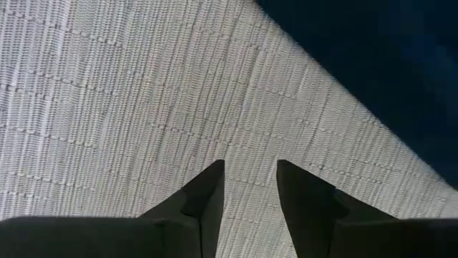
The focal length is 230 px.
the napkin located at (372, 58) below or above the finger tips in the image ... Above.
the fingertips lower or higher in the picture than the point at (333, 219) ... Higher.
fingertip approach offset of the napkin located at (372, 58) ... 2.2 in.
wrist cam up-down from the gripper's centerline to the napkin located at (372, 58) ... 1.9 in up.
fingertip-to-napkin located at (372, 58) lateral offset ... 3.1 in right.
